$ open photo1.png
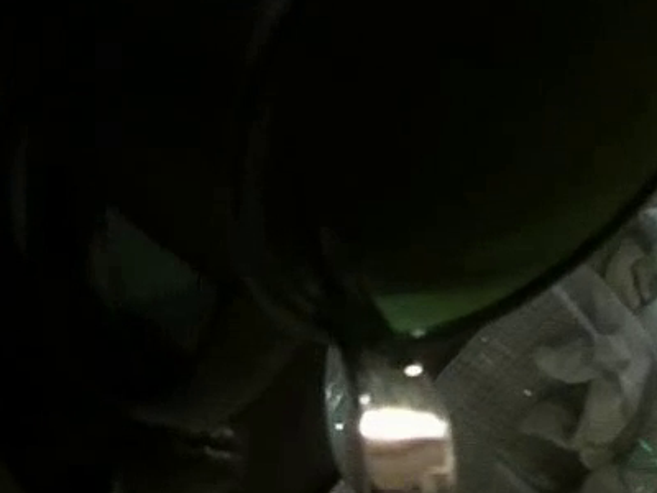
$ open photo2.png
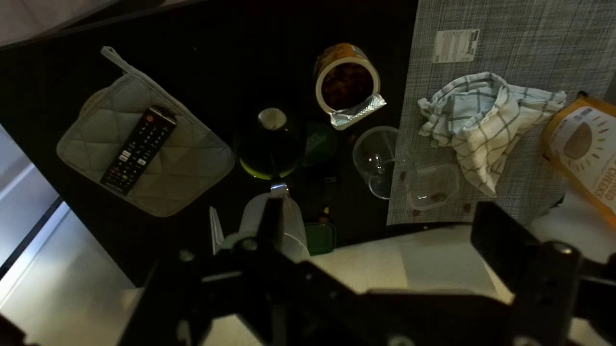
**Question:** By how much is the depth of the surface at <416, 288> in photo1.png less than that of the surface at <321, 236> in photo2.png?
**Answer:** 0.494 meters

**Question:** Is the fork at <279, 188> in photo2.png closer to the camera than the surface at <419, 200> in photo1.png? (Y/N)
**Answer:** N

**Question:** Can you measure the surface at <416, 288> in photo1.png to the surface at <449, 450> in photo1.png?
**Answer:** 0.024 meters

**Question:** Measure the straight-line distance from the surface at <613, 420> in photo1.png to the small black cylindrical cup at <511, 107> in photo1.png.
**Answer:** 0.270 meters

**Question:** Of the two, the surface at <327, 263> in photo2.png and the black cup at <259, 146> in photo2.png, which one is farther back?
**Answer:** the surface at <327, 263> in photo2.png

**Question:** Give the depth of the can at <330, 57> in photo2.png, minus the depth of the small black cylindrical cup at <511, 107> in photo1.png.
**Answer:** 0.283 meters

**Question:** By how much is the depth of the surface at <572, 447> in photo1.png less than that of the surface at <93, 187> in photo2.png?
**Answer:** 0.164 meters

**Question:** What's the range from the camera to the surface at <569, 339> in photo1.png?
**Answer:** 0.403 meters

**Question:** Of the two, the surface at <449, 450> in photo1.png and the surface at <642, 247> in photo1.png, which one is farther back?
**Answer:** the surface at <642, 247> in photo1.png

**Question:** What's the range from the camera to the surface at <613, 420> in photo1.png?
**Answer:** 0.418 meters

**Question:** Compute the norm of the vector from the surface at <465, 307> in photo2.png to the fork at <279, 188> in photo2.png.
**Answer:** 0.389 meters

